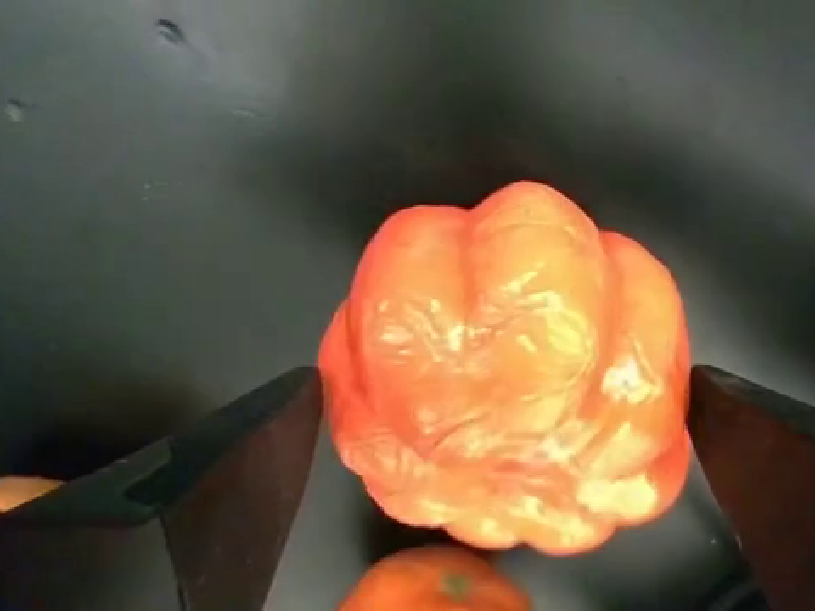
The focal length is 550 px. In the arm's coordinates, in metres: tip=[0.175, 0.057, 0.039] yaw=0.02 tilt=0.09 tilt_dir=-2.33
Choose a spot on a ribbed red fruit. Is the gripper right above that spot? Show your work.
Ribbed red fruit: at (510, 391)
Going straight down, the gripper lands at: (516, 397)
Gap right in the image: about -0.002 m
Gap up in the image: about 0.013 m
Image right, in the arm's axes = (cos(yaw), sin(yaw)) = (cos(0.02), sin(0.02)) = (1.000, 0.020)
Image up, in the arm's axes = (-sin(yaw), cos(yaw)) = (-0.020, 1.000)
Move = gap right * image right + gap up * image up = -0.002 * (1.000, 0.020) + 0.013 * (-0.020, 1.000) = (-0.002, 0.013) m
Goal = tip + move = (0.175, 0.057) + (-0.002, 0.013) = (0.173, 0.070) m
Distance to move = sqrt((-0.002)^2 + 0.013^2) = 0.013 m
Lined up (within 0.02 m)? 0.013 < 0.02, so yes
